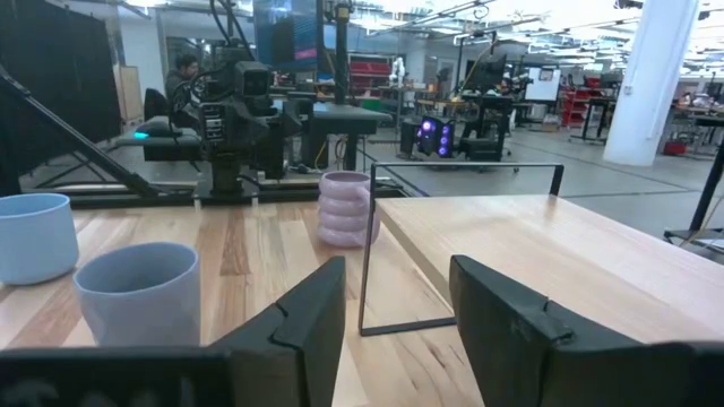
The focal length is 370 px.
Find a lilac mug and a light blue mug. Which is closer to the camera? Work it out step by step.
Lilac mug: pixel (343, 184), depth ≈ 53.5 cm
Light blue mug: pixel (39, 242), depth ≈ 41.5 cm
Depths: 41.5 < 53.5
Answer: light blue mug
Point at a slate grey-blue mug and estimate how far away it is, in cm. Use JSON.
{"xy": [149, 297], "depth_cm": 26.7}
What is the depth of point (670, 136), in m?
5.738
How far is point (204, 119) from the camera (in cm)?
53.8
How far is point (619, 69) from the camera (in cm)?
560.9
